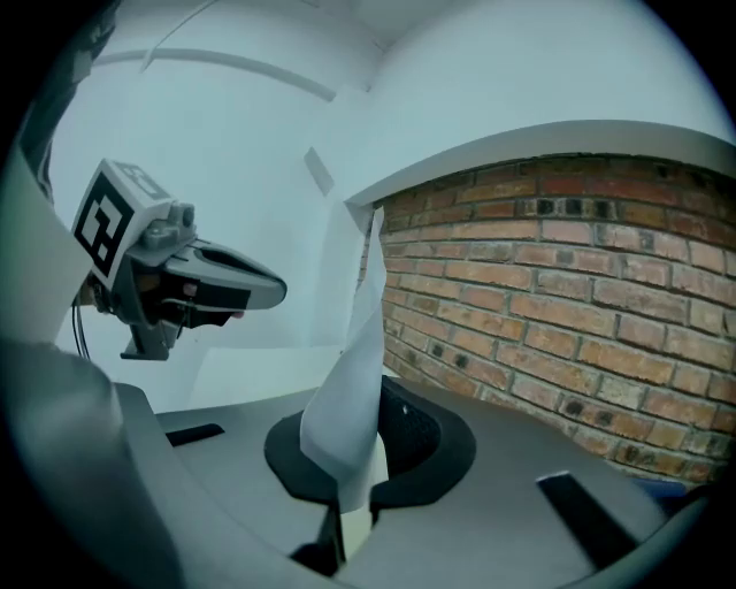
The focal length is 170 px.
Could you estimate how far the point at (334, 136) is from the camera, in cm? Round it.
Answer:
around 70 centimeters
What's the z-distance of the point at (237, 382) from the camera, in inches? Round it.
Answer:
around 14 inches
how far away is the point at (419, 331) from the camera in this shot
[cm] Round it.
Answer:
around 53 centimeters
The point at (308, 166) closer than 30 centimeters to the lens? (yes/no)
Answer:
no
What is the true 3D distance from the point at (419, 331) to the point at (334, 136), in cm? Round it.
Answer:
around 101 centimeters
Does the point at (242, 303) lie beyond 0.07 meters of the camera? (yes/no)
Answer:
yes
